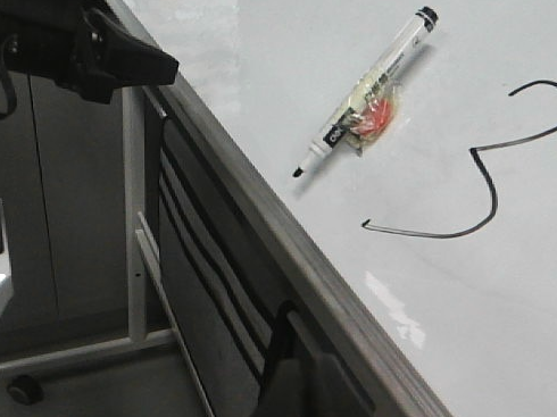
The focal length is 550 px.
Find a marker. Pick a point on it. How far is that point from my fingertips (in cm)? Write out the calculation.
Where the fingertips would meet: pixel (312, 399), depth ≈ 11.7 cm
Marker: pixel (404, 47), depth ≈ 36.4 cm
Ahead = object depth − fingertip depth = 36.4 − 11.7 = 24.7 cm
Right of the fingertips ≈ 6.1 cm
Down from the fingertips ≈ -16.3 cm
Straight-line distance = √(ahead² + right² + down²) = √(24.7² + 6.1² + (-16.3)²) = 30.2 cm
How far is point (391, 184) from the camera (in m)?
0.35
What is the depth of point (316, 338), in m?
0.36
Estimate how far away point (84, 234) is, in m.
1.18
